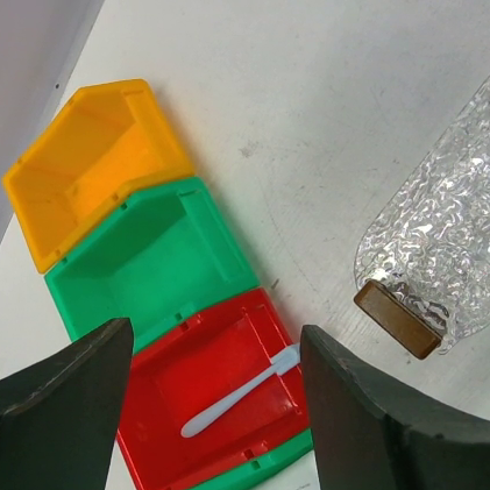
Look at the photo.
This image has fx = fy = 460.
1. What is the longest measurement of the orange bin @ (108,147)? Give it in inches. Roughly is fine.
About 7 in.
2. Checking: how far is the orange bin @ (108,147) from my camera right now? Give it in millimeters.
About 505 mm.
